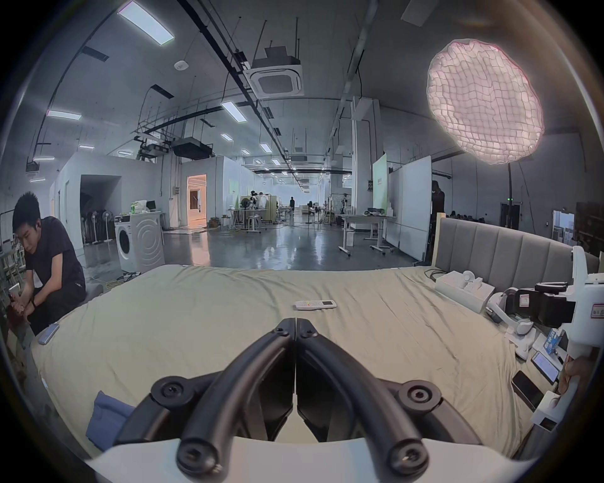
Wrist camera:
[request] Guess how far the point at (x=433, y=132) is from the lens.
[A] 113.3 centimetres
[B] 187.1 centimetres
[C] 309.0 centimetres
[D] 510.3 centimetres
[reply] D
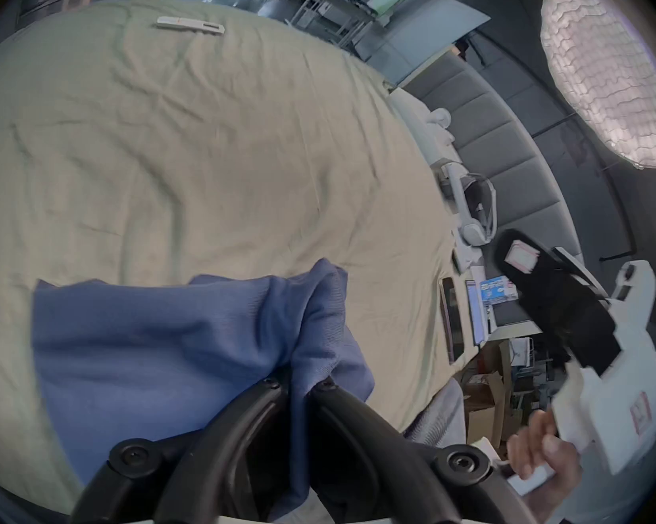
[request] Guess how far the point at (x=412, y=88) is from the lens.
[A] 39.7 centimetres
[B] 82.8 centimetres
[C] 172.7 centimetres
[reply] B
